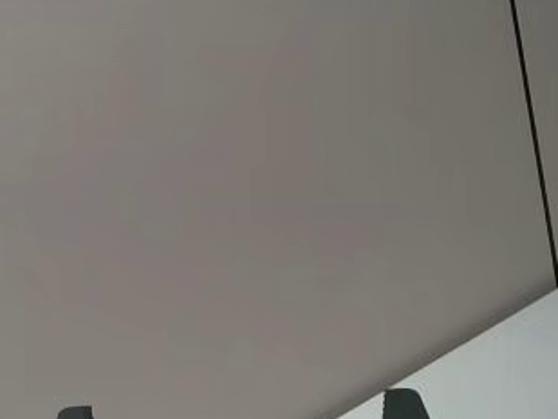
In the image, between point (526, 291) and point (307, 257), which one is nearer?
point (307, 257)

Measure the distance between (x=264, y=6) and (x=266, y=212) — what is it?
123 mm

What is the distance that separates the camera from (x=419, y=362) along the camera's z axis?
535mm

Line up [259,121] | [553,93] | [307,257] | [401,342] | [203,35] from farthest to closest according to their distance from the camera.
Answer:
[553,93]
[401,342]
[307,257]
[259,121]
[203,35]

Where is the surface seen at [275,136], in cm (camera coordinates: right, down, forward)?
(-0.3, -4.5, 43.5)

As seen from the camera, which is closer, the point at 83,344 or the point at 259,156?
the point at 83,344

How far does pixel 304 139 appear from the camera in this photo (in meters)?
0.447

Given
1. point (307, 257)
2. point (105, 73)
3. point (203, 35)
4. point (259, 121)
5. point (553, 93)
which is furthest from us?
point (553, 93)

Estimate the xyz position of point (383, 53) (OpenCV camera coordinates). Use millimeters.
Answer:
(67, -102, 470)

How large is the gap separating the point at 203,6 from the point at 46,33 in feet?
0.300

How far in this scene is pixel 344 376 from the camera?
497 millimetres

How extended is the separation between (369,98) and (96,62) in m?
0.185

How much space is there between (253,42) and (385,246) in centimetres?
17.2

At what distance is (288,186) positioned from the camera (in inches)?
17.57

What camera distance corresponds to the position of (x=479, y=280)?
1.825 feet

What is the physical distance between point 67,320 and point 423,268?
26.0 centimetres

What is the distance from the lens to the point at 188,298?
0.421m

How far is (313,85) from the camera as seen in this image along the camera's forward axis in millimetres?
444

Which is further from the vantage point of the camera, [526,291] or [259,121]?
[526,291]

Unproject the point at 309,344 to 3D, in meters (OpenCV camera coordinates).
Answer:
(0.019, 0.088, 0.476)

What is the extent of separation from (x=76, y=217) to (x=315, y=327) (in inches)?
7.16

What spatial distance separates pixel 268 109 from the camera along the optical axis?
429 mm

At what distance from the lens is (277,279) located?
45.4 centimetres
